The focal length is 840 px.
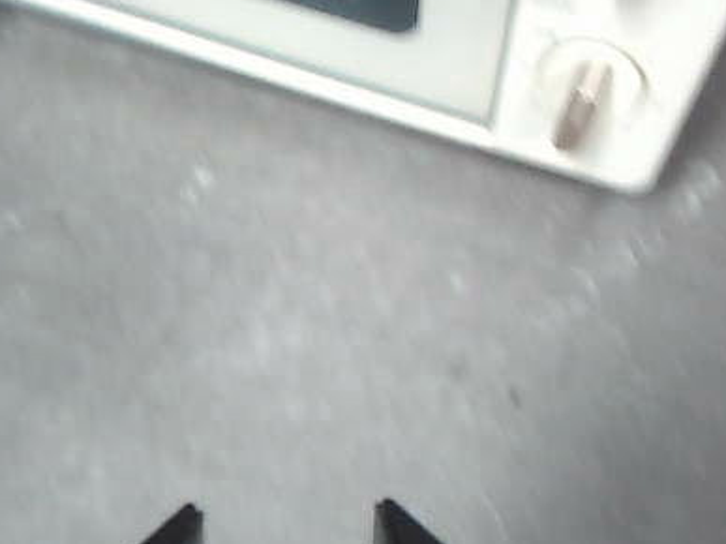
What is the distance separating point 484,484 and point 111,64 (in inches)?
10.81

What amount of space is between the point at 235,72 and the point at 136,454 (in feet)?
0.647

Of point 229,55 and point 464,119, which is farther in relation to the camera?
point 229,55

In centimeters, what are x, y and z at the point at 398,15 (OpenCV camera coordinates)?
(1.3, -9.6, 32.8)

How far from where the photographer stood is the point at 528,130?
0.346 m

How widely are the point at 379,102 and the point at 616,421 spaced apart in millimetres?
164

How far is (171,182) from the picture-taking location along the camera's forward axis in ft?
1.285

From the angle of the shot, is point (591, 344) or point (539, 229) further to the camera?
point (539, 229)

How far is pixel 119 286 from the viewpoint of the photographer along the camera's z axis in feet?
1.201

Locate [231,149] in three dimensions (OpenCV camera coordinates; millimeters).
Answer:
(-62, -58, 400)

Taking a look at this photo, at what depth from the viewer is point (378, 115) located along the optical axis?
38.1 centimetres

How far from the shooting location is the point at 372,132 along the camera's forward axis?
404mm

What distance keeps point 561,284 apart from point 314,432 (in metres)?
0.122

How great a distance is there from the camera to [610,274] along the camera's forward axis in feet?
1.202

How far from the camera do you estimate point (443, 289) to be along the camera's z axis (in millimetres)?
364

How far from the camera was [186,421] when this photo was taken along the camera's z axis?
336 millimetres

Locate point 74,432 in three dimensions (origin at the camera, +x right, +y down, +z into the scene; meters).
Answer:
(-0.118, 0.065, 0.333)

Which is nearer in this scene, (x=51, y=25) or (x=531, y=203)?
(x=531, y=203)

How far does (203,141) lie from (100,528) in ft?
0.609

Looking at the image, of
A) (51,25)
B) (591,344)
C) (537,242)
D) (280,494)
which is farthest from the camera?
(51,25)

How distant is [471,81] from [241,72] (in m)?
0.130

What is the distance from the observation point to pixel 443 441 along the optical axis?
0.331 m

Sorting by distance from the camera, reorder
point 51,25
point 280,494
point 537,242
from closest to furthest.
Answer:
1. point 280,494
2. point 537,242
3. point 51,25
